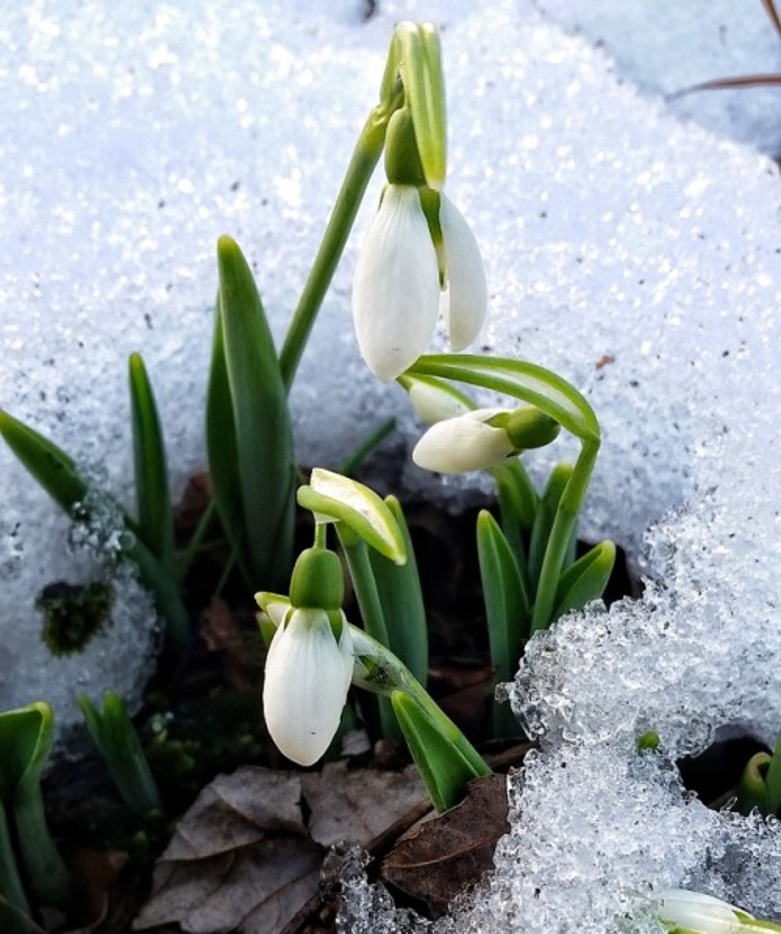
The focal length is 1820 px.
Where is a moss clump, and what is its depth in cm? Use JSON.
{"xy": [74, 614], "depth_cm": 25.5}
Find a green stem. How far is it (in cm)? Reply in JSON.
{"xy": [336, 238], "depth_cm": 21.9}
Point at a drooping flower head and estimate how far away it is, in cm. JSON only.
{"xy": [416, 233], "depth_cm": 18.9}
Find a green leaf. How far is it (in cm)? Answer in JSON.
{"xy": [250, 427], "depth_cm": 23.9}
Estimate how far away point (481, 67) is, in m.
0.307
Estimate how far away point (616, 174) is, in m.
0.286
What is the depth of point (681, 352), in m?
0.258
